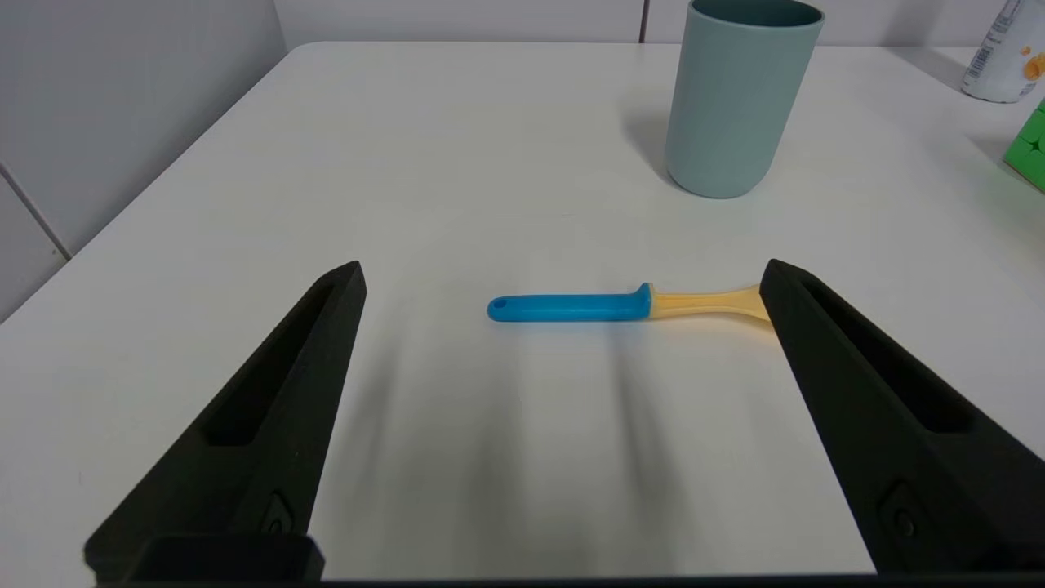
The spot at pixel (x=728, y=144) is 37 mm above the work surface.
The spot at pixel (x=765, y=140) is 40 mm above the work surface.
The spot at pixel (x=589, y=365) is 0 mm above the work surface.
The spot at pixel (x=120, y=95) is 49 mm above the work surface.
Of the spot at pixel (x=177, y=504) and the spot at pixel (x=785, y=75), the spot at pixel (x=177, y=504) is higher.
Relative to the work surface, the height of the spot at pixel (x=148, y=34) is 70 mm.
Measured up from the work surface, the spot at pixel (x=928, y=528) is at 105 mm.
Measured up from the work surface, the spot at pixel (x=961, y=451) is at 114 mm.
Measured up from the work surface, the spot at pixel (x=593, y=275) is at 0 mm.
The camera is 176 mm above the work surface.
